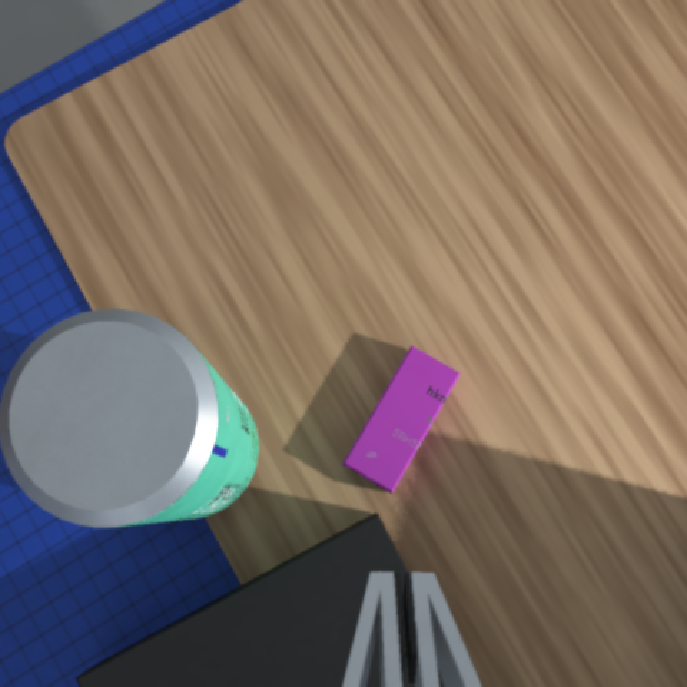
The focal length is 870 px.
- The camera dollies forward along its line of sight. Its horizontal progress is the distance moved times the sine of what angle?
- 10 deg
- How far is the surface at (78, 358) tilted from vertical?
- 90 deg
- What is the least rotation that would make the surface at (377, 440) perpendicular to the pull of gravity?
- 0 deg
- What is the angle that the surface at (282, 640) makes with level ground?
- 0 deg
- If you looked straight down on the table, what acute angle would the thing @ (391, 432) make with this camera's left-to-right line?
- 60 deg
